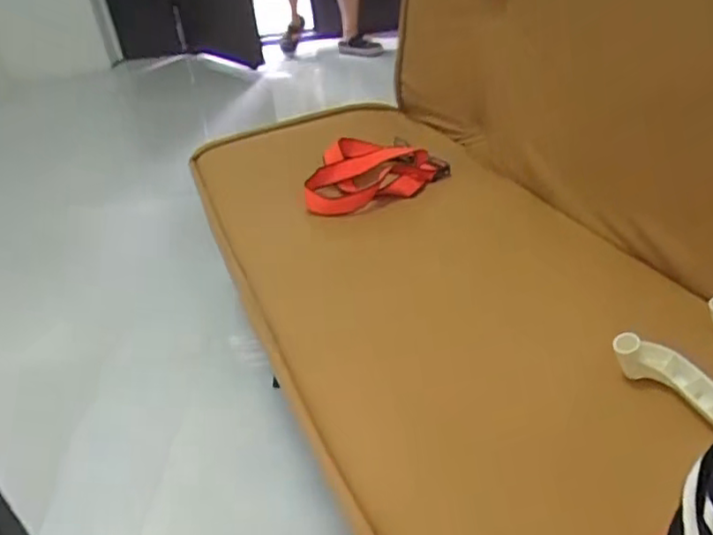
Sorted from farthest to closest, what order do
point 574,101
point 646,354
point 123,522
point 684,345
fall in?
point 574,101 > point 123,522 > point 684,345 > point 646,354

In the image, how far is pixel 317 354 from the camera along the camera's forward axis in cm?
80.2

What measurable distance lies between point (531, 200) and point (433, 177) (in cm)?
18.2

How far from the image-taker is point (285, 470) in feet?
3.241

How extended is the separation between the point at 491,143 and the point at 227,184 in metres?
0.595

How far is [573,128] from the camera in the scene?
1.529m

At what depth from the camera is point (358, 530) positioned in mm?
702

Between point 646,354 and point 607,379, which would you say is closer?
point 646,354

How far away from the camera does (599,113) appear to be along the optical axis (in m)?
1.525

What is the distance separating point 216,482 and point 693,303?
72.3 cm

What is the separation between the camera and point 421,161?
1.132 m

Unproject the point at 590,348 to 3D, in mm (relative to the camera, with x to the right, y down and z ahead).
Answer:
(315, 108, 856)

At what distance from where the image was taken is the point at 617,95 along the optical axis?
5.032 ft

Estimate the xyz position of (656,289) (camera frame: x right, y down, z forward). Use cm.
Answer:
(39.9, 2.9, 84.7)

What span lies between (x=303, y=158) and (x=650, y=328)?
753mm

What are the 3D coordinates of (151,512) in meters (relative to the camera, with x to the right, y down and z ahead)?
(-0.307, 0.366, 0.968)

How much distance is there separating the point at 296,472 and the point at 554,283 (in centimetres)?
48.0

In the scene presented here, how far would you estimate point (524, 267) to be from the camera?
35.54 inches

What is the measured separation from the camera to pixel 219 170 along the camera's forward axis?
133.6 centimetres

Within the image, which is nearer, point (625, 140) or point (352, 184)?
point (352, 184)

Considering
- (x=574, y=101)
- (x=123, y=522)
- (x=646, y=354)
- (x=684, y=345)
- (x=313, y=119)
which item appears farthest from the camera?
(x=574, y=101)

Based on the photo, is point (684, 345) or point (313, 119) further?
point (313, 119)

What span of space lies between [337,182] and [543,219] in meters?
0.370
